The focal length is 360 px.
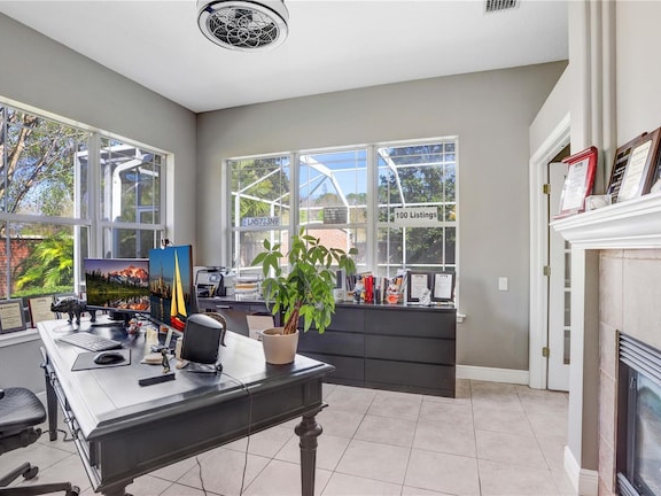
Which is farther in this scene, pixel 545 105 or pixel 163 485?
pixel 545 105

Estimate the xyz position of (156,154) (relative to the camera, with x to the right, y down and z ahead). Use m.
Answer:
(-2.03, -1.09, 4.18)

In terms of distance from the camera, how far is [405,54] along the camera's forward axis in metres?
3.22

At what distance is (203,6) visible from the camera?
189 centimetres

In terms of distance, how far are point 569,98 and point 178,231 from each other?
4.00 m

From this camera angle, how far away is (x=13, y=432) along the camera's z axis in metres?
1.52

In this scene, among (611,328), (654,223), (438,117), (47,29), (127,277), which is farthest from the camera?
(438,117)

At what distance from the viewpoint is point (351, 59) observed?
330cm

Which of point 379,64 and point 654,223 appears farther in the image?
point 379,64

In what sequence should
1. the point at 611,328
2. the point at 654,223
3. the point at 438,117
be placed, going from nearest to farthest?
1. the point at 654,223
2. the point at 611,328
3. the point at 438,117

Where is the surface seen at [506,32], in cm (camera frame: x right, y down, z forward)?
(141, -173, 290)

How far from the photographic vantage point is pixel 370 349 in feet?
11.0

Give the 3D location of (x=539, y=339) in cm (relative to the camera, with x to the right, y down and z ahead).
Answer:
(191, 83, 330)

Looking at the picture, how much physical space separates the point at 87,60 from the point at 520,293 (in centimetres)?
453

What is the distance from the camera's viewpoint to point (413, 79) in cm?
372

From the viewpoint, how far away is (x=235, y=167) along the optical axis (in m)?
4.58

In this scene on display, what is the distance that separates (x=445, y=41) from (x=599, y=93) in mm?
1585

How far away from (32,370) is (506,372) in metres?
4.10

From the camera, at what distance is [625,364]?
5.31 ft

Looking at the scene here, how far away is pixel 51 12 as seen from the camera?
8.54 ft

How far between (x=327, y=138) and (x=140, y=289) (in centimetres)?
263

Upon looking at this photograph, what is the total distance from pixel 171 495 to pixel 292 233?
9.39ft

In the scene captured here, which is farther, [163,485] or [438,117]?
[438,117]
